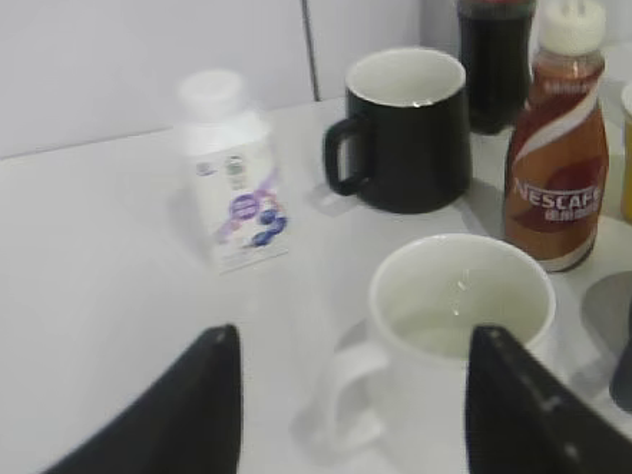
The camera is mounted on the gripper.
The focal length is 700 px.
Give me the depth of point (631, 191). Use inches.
17.5 inches

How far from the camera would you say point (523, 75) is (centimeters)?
52.1 centimeters

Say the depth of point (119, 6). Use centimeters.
53.1 centimeters

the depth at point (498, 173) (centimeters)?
50.8 centimeters

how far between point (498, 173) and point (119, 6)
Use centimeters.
31.0 centimeters

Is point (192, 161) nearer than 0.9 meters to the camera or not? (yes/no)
yes

